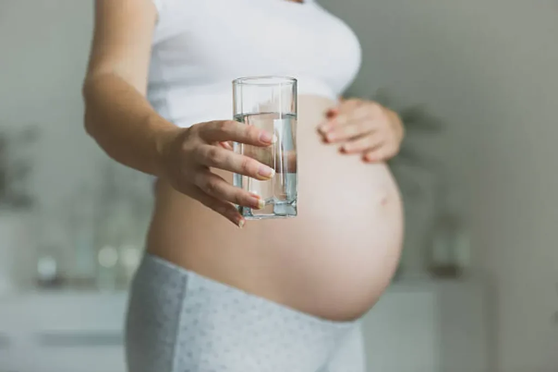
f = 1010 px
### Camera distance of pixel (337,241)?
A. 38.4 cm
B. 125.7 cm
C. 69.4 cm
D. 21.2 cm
B. 125.7 cm

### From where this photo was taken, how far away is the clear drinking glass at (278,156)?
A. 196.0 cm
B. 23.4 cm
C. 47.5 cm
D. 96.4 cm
D. 96.4 cm

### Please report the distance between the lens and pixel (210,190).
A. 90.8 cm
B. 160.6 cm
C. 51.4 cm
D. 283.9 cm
A. 90.8 cm

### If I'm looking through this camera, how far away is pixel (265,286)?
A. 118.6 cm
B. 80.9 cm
A. 118.6 cm

